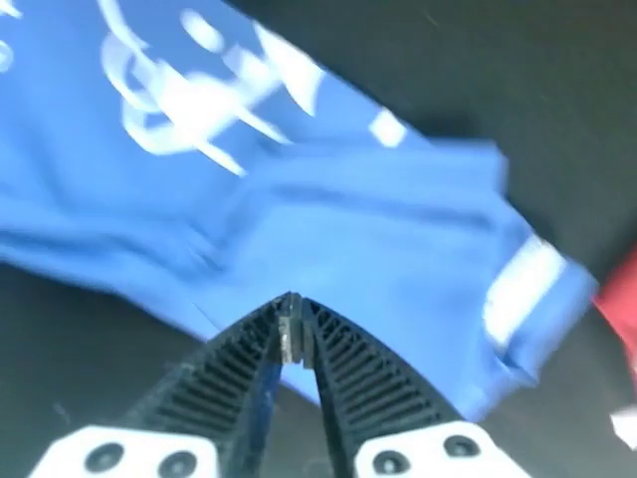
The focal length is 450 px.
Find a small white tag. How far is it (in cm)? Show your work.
Position in the image: (535, 266)
Opposite edges: (486, 330), (551, 246)
Apparent span = √((551 - 486)² + (330 - 246)²) = 106 px
True span ≈ 4.9 cm
Distance from the camera = focal length × true span / apparent span = 450 × 4.9 / 106 = 20.8 cm
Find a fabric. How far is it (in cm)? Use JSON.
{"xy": [197, 174], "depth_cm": 19.4}
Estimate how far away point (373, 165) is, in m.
0.197
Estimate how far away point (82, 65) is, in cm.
18.4
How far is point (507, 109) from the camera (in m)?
0.195
